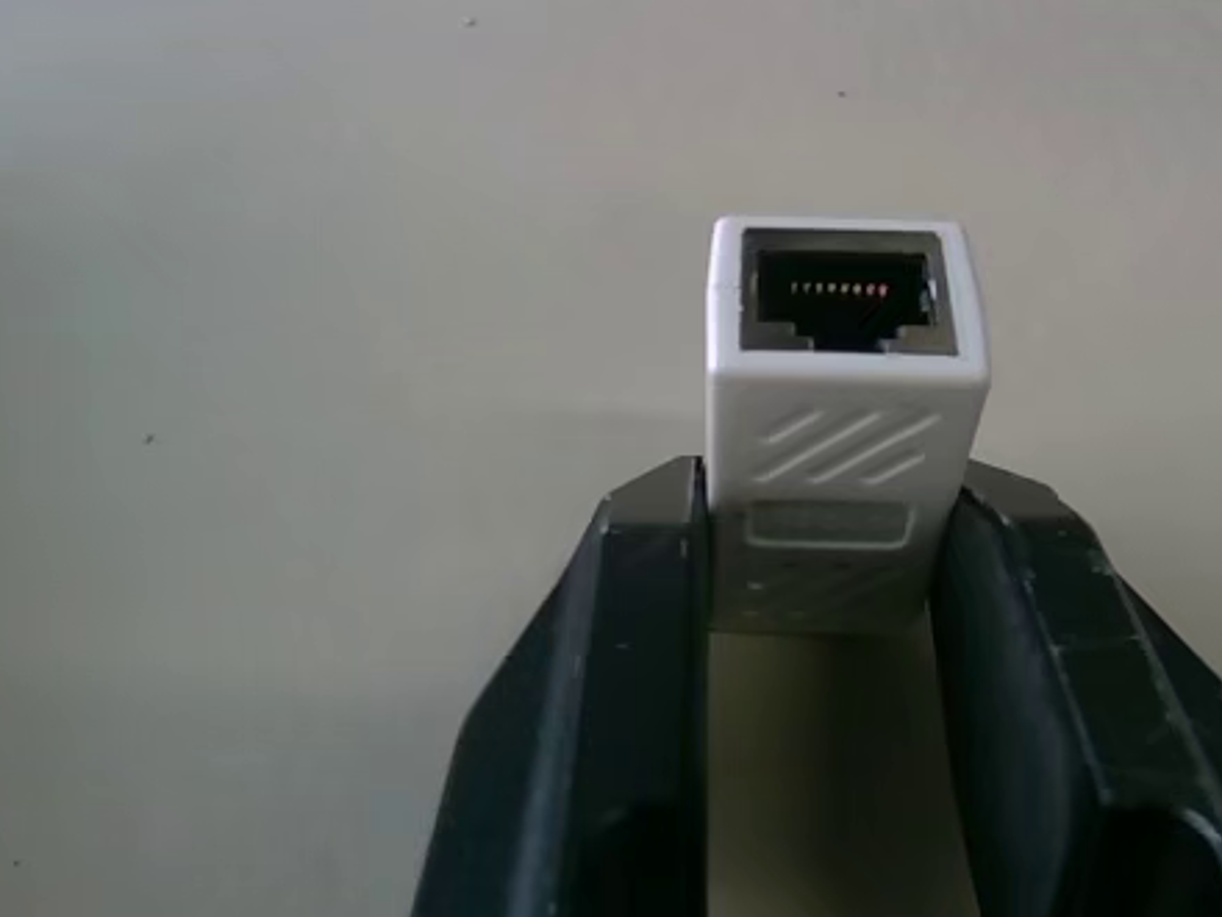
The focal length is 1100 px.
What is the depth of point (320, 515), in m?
0.11
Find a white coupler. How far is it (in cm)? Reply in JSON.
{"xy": [842, 412], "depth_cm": 8.1}
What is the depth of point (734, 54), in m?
0.17
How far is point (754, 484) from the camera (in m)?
0.09
